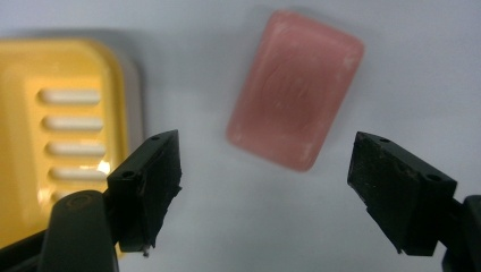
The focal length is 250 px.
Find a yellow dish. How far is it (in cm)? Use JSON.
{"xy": [64, 138], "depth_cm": 15.7}
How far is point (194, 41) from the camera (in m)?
0.151
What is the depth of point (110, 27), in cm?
15.3
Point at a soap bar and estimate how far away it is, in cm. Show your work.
Position in the image: (310, 54)
Endpoints: (264, 157), (321, 23)
Span in the image = sqrt((321 - 264)**2 + (157 - 23)**2) = 146 px
Actual span ~ 7.4 cm
Depth = focal length * actual span / span in the image = 250 * 7.4 / 146 = 12.7 cm
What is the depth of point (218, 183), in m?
0.168
